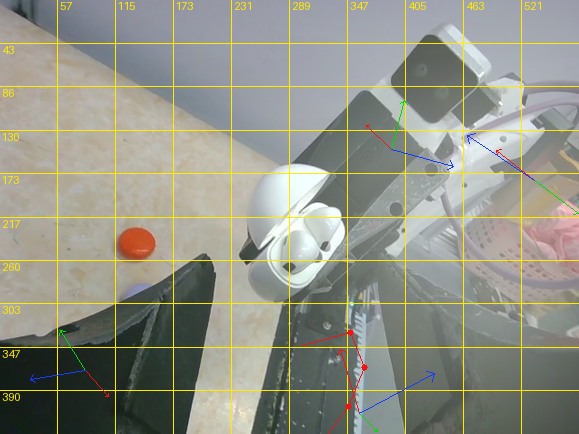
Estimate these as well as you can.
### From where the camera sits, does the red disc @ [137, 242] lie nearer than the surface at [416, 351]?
no

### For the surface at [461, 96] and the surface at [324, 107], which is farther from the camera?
the surface at [324, 107]

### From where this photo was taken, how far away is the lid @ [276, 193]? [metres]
0.122 m

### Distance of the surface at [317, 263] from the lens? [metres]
0.133 m

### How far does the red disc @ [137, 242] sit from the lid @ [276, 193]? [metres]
0.423 m

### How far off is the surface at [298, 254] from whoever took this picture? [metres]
0.122 m

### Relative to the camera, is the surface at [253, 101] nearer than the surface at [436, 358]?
no

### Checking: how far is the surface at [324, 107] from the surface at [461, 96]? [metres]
0.567 m

